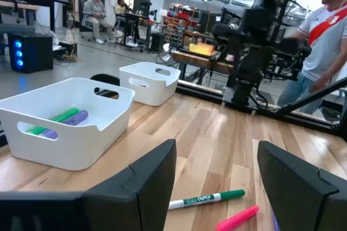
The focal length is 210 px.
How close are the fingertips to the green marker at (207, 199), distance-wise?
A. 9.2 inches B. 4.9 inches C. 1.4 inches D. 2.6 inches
A
